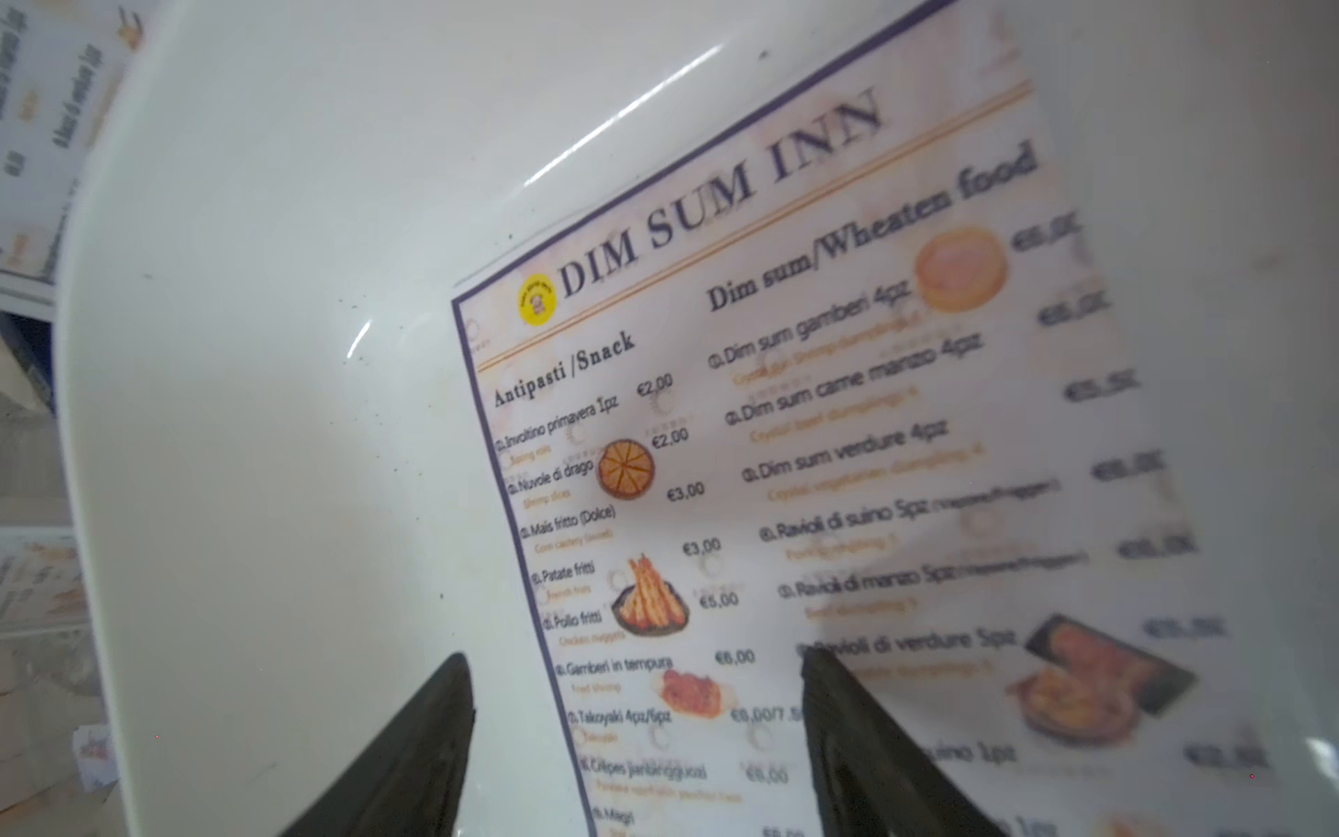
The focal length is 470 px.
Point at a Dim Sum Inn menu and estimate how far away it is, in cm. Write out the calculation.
Location: (820, 434)
Opposite edges: (524, 580), (1145, 409)
Size in pixels = √((1145 - 524)² + (580 - 409)²) = 644 px
Real size ≈ 13.9 cm
Distance = focal length · real size / size in pixels = 470 · 13.9 / 644 = 10.1 cm
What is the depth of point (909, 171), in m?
0.08
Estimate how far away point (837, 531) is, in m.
0.10
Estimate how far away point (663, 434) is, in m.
0.11
